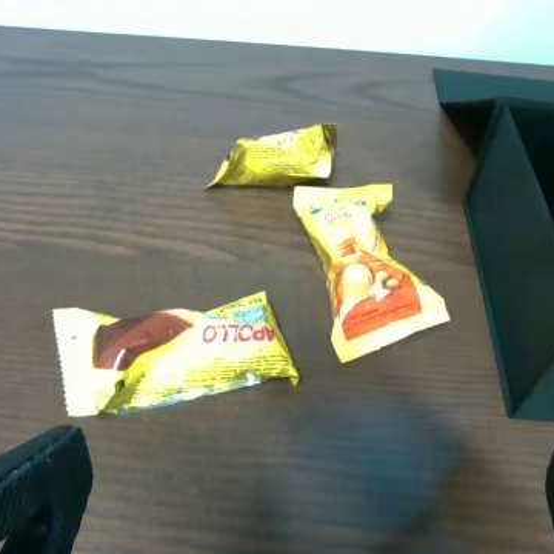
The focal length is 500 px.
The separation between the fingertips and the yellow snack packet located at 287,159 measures 29.0 cm.
